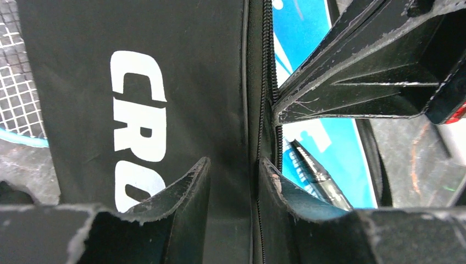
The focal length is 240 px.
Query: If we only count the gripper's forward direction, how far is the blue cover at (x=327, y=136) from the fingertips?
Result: Looking down the gripper's axis, the fingertips are behind the blue cover at (x=327, y=136) by 110 mm.
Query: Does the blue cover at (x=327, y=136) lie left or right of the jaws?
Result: To line up with the blue cover at (x=327, y=136), the gripper must shift right.
